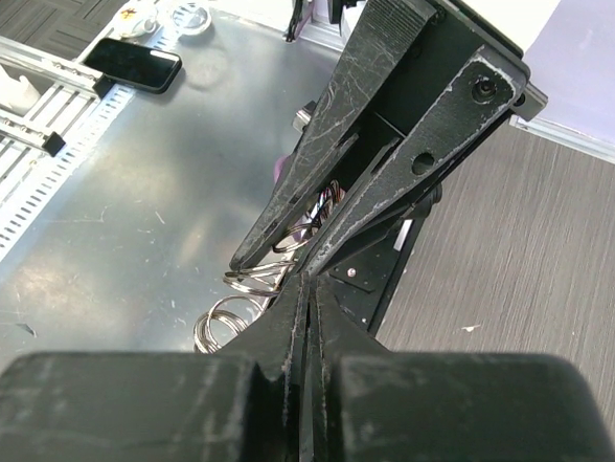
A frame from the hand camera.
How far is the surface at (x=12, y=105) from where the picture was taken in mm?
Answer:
626 mm.
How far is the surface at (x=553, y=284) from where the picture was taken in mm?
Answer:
510 mm.
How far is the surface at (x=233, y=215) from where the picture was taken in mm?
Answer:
554 mm.
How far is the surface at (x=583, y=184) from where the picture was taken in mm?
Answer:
565 mm.
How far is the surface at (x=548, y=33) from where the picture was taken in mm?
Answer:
549 mm.
